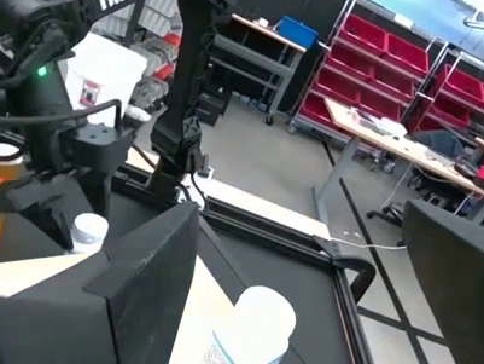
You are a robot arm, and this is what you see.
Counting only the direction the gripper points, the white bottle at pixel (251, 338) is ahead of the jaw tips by 8.6 cm.
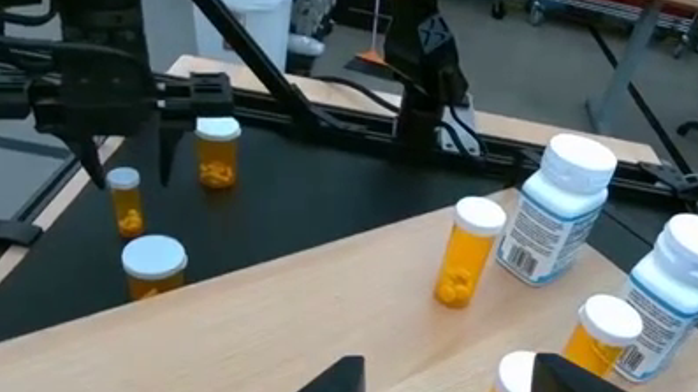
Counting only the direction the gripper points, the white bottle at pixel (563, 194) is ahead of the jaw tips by 21.8 cm.
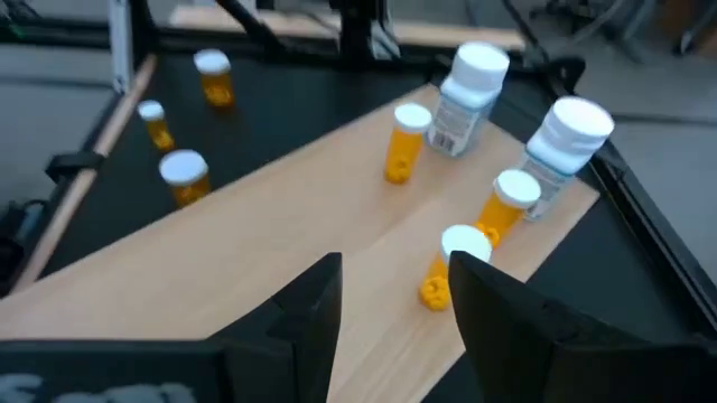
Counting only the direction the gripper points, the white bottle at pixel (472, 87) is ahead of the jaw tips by 18.7 cm.
